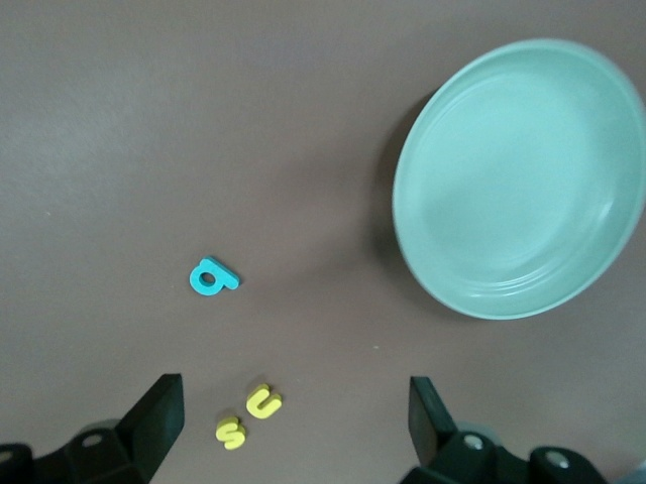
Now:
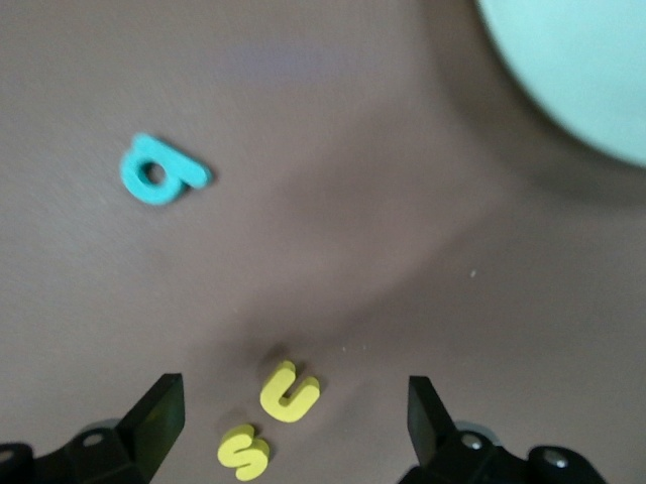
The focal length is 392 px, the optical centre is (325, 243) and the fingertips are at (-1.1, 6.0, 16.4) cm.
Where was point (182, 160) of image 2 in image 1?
[225, 273]
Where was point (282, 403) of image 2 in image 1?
[258, 407]
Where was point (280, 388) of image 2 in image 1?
[259, 399]
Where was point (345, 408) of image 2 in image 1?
[294, 413]
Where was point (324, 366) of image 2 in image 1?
[285, 389]
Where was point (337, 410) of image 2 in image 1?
[290, 415]
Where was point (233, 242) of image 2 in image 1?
[246, 317]
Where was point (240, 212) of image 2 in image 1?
[253, 302]
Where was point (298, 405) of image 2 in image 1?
[267, 409]
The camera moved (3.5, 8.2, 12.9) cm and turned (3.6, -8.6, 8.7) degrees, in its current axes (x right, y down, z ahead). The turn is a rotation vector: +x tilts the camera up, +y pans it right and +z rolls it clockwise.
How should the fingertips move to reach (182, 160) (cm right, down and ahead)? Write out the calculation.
Match in image 1: (225, 273)
Lens distortion: small
Corrected for the turn = (225, 273) rotated by (-3.6, 8.6, -8.7) degrees = (292, 307)
Shift in y = 307 - 160 = 147 px
Pixels from centre = 307 - 243 = 64 px
Depth = (focal length * move down - pixels from centre * move ahead) / shift = (392 * 8.2 - 64 * 12.9) / 147 = (3214.4 - 825.6) / 147 = 2388.8 / 147 = 16.3 cm
Right of the camera = (x - centre x) * depth / focal length = (182 - 325) * 16.3 / 392 = -5.9 cm
Down from the camera = (y - centre y) * depth / focal length = (160 - 243) * 16.3 / 392 = -3.5 cm
From the fingertips = (right, down, depth) - fingertips = (-5.9, -3.5, 16.3) - (-1.1, 6.0, 16.4) = (-4.8, -9.5, -0.1) cm
Between the fingers? no
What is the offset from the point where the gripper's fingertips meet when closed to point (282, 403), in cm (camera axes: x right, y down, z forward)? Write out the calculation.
Match in image 1: (258, 407)
Lens distortion: small
Corrected for the turn = (258, 407) rotated by (-3.6, 8.6, -8.7) degrees = (344, 439)
Shift in x = 344 - 282 = 62 px
Pixels from centre = 344 - 325 = 19 px
Depth = (focal length * move right - pixels from centre * move ahead) / shift = (392 * 3.5 - 19 * 12.9) / 62 = (1372 - 245.1) / 62 = 1126.9 / 62 = 18.2 cm
Right of the camera = (x - centre x) * depth / focal length = (282 - 325) * 18.2 / 392 = -2.0 cm
Down from the camera = (y - centre y) * depth / focal length = (403 - 243) * 18.2 / 392 = 7.4 cm
From the fingertips = (right, down, depth) - fingertips = (-2.0, 7.4, 18.2) - (-1.1, 6.0, 16.4) = (-0.9, 1.4, 1.8) cm
Between the fingers? no
